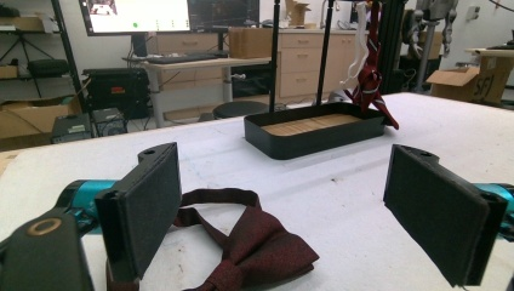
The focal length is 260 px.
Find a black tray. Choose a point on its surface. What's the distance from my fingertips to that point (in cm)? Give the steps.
Where the fingertips would meet: at (279, 162), depth ≈ 11.4 cm
Black tray: at (283, 147), depth ≈ 30.4 cm
Ahead = object depth − fingertip depth = 30.4 − 11.4 = 19.0 cm
Right of the fingertips ≈ 2.0 cm
Down from the fingertips ≈ -0.5 cm
Total distance = √(ahead² + right² + down²) = √(19.0² + 2.0² + (-0.5)²) = 19.1 cm
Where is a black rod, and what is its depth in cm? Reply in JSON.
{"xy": [318, 101], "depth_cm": 43.8}
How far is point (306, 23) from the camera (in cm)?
300.0
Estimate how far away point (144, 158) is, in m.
0.085
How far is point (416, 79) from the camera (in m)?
3.311
